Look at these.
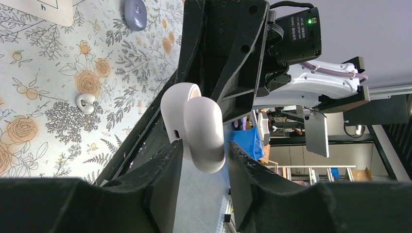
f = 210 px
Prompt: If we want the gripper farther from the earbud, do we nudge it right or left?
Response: Right.

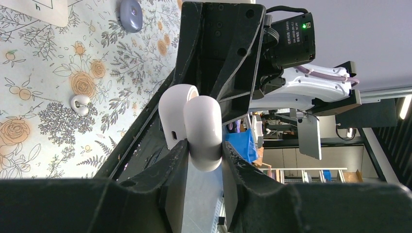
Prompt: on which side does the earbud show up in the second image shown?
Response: Left.

